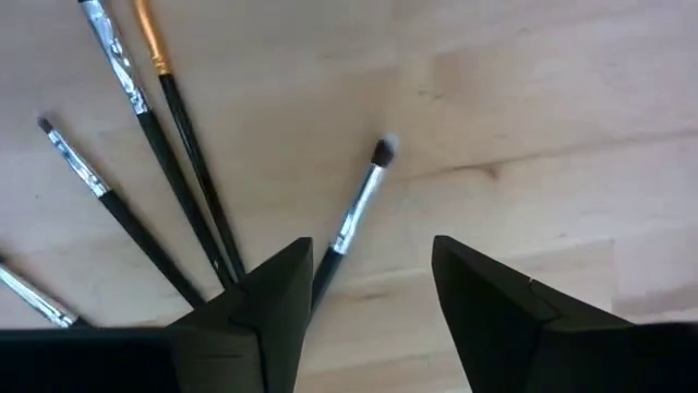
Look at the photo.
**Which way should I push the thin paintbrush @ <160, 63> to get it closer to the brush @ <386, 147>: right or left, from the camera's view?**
Right.

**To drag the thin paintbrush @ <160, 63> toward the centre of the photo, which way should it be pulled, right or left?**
Right.

